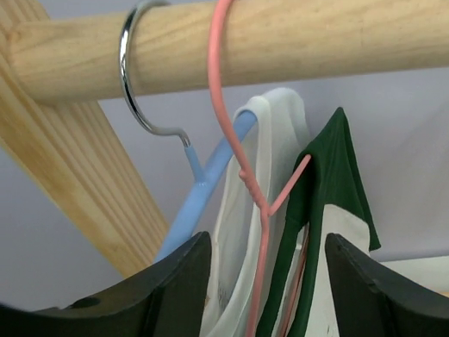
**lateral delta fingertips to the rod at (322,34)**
right by 17 mm

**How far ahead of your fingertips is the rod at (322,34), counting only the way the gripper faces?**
28 mm

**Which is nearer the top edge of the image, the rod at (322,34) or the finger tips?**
the rod at (322,34)

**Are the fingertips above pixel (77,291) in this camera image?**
yes

